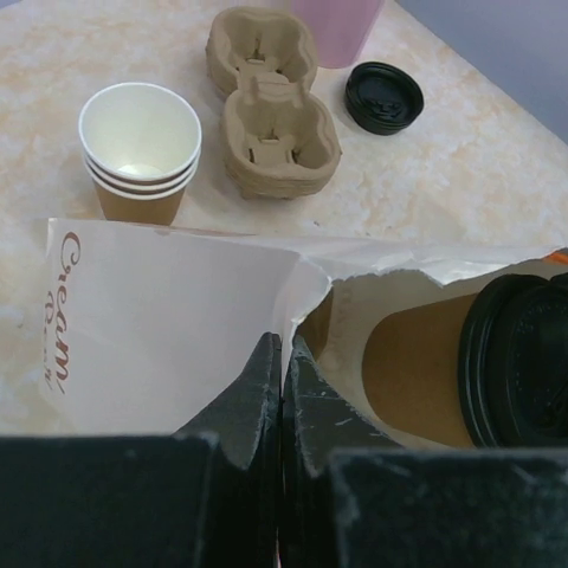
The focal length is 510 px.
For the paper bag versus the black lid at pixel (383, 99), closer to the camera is the paper bag.
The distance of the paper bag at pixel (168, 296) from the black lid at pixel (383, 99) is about 49.1 cm.
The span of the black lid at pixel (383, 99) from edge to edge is 9.0 cm.
